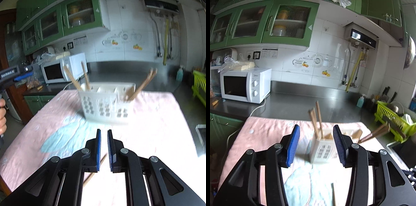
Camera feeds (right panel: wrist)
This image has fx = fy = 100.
Input: Estimate, in the real 3D scene, the distance from the pink cloth at (265, 131) to the white microwave at (246, 85).
Output: approximately 40.8 cm
Input: Depth reading at the green dish rack at (393, 117)?
Output: approximately 58.6 cm
Input: What's the camera depth reading for the soap bottle at (360, 100)?
Output: approximately 104.2 cm
Input: Distance from camera to the white microwave at (246, 85) minus distance to the white slotted utensil caddy at (323, 147): what is it?
Output: approximately 31.0 cm
Input: Of the pink cloth at (265, 131) and the surface at (295, 117), which has the smaller depth?
Output: the pink cloth at (265, 131)
Input: The surface at (363, 101) — depth?
Output: approximately 103.7 cm
Input: What's the as-the-crow-flies distance from the surface at (295, 117) to the surface at (336, 55)?
Output: approximately 79.9 cm
Input: What distance separates the soap bottle at (360, 100) from the white slotted utensil caddy at (323, 147)?
Output: approximately 93.3 cm
